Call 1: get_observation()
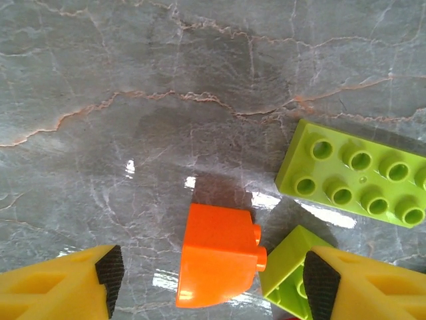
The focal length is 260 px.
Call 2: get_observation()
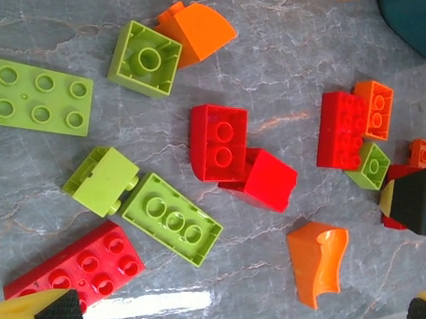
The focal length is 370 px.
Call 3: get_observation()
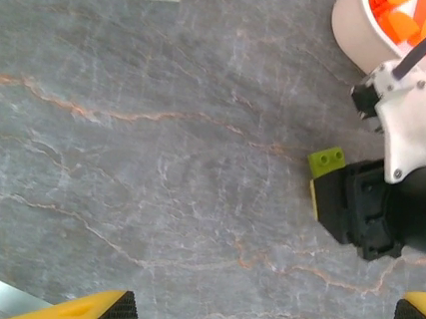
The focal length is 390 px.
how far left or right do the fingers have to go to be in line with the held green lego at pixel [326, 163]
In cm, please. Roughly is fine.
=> 5 to the right
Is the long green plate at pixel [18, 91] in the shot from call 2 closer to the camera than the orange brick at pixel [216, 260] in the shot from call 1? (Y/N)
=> N
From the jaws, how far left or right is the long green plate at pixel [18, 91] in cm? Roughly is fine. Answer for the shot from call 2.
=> 11 to the left
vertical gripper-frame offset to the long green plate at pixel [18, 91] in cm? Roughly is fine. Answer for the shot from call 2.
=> 3 up
